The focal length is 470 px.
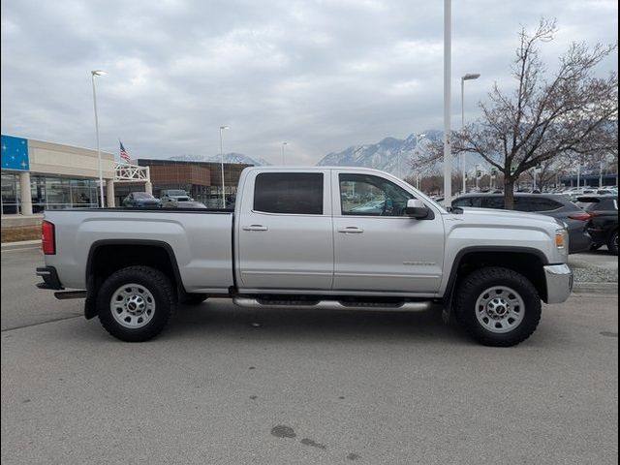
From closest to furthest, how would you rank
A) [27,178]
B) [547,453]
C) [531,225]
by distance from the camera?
[547,453]
[531,225]
[27,178]

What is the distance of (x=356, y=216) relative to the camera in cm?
514

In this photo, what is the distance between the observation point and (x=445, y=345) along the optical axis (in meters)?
5.11

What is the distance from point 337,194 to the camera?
524 cm

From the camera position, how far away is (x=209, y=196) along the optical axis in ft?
209

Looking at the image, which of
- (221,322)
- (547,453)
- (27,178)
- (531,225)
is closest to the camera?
(547,453)

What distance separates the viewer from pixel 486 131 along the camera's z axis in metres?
9.91

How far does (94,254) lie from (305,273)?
7.77ft

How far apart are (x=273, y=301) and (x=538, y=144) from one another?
22.5ft

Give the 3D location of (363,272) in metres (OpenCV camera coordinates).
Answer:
(0.58, 0.44, 5.08)

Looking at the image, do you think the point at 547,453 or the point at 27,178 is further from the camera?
the point at 27,178

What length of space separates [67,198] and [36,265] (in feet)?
98.5

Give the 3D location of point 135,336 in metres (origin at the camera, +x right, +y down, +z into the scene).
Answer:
(-1.93, 1.15, 5.19)

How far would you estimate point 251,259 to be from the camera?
16.8ft

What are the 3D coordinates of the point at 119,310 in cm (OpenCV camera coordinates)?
(-213, 87, 526)

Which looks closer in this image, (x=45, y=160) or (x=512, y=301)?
(x=512, y=301)

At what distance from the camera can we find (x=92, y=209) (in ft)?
17.4

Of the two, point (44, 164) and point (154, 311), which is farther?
point (44, 164)

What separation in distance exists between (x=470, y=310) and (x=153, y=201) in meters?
32.3

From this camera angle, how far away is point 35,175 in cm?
3388

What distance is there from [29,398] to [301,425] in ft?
7.29

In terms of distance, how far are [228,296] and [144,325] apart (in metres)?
0.96

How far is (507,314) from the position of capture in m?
5.07
